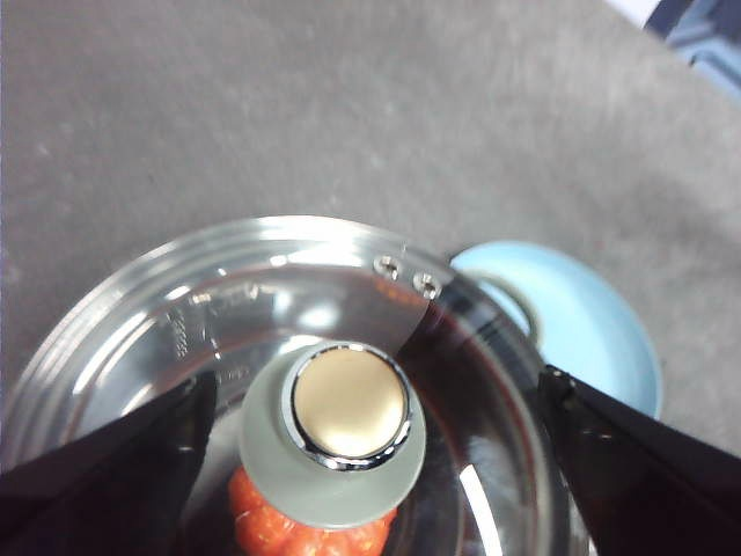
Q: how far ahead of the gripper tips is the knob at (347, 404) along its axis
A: 3.8 cm from the fingertips.
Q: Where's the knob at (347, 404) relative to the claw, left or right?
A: Looks like left.
